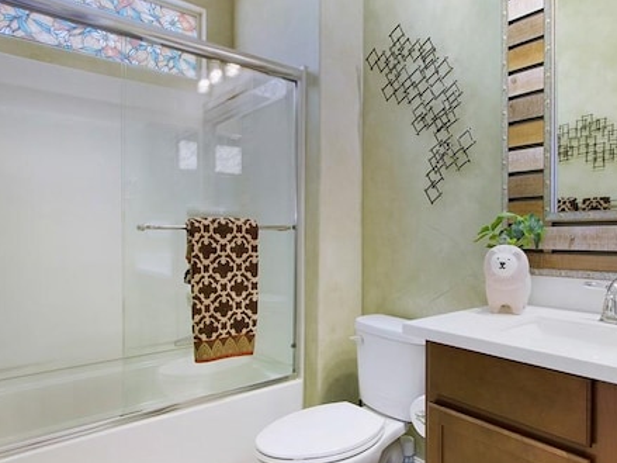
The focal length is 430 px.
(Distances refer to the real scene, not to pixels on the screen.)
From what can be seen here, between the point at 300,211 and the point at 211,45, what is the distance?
792mm

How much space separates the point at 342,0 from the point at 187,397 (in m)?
1.89

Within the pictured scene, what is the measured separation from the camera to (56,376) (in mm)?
2216

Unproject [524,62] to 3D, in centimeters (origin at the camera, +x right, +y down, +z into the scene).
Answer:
(73, -57, 141)

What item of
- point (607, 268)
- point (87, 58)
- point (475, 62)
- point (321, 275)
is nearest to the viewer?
point (607, 268)

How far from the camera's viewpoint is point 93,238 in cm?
238

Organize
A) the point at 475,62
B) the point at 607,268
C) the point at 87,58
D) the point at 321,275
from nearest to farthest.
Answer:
the point at 607,268 < the point at 475,62 < the point at 321,275 < the point at 87,58

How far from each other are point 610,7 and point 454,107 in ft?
1.88

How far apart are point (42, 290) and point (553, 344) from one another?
2.29 m

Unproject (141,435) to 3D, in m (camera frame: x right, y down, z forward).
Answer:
(-0.60, 0.75, 1.63)

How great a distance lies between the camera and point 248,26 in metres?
2.63

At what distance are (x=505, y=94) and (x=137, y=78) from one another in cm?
189

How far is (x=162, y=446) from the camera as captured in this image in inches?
65.6

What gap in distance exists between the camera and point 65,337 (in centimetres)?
230

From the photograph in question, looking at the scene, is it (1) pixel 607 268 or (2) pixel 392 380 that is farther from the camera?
(2) pixel 392 380

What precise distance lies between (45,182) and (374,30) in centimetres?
177

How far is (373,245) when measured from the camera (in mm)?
2035

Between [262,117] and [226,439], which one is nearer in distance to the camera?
[226,439]

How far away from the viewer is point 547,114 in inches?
52.7

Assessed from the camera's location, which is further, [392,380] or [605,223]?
[392,380]

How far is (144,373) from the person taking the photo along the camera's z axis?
217 cm

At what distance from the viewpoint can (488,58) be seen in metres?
1.54

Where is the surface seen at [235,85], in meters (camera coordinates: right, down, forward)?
(-0.36, -0.74, 2.26)
